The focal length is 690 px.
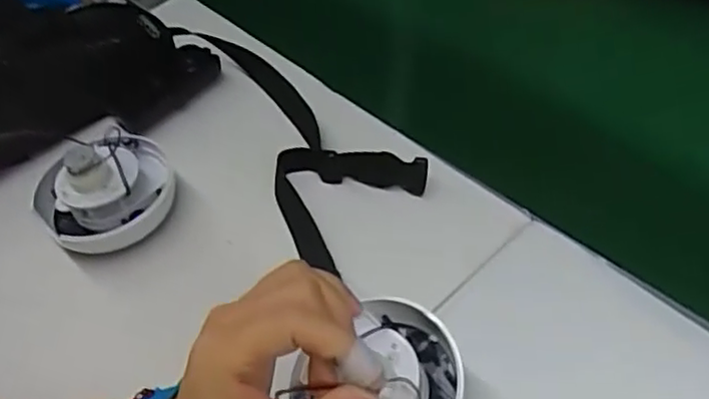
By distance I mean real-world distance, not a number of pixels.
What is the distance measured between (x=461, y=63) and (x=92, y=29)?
499 millimetres

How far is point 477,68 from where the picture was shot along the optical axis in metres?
0.946

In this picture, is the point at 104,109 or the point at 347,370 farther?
the point at 104,109

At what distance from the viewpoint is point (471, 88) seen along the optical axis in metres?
0.973

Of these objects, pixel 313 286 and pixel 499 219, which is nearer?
pixel 313 286

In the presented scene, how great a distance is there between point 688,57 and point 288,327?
0.708 metres

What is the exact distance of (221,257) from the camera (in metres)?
0.553

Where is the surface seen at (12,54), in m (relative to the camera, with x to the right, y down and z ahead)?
(-0.309, -0.131, 0.620)

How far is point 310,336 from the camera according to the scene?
27.6 centimetres

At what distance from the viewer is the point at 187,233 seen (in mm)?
555

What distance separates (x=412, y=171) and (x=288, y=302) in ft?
0.911

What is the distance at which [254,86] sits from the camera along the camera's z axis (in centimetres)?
67.0

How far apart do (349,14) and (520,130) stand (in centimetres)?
30.7

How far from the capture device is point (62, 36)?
61.8cm

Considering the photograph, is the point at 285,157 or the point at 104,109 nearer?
the point at 285,157

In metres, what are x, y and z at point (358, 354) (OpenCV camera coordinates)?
(0.001, 0.061, 0.272)

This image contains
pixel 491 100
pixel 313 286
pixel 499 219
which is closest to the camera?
pixel 313 286

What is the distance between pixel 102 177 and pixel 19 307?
0.118 meters

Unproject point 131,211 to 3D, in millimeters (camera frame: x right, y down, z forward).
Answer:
(-173, 9, 533)

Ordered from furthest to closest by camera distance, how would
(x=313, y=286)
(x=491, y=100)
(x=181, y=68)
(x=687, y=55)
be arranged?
(x=491, y=100)
(x=687, y=55)
(x=181, y=68)
(x=313, y=286)

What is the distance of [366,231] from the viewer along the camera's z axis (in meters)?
0.560

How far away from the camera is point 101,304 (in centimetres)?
52.7

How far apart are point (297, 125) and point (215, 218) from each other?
12.0 cm
